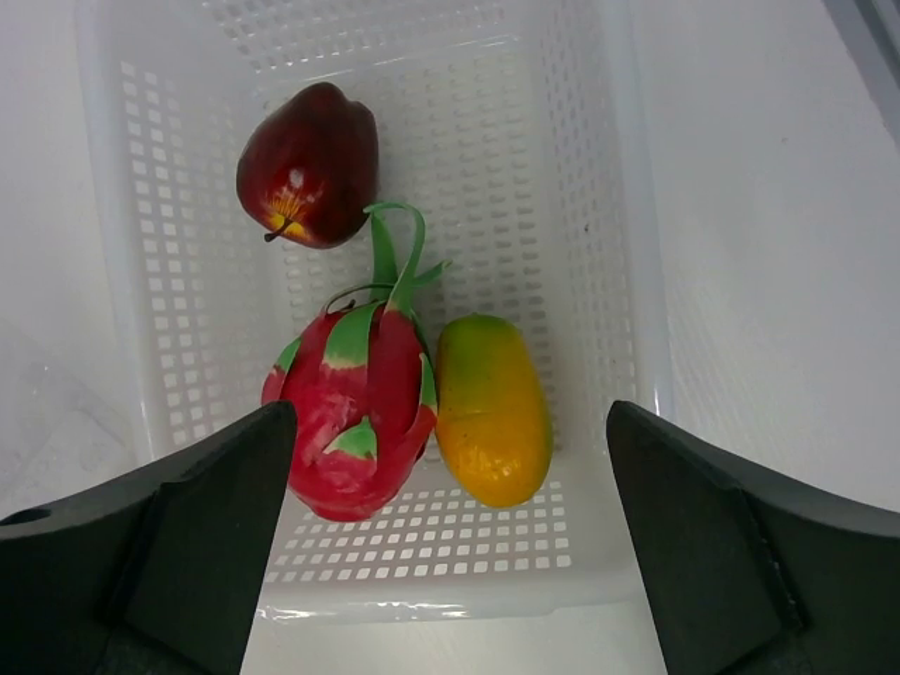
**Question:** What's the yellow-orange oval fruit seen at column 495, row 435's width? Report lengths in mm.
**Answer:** I'd say 59 mm.

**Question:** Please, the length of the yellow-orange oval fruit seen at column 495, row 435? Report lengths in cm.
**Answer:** 10.4 cm.

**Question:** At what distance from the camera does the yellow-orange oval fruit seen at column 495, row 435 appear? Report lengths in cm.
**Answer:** The camera is 28.8 cm from the yellow-orange oval fruit seen at column 495, row 435.

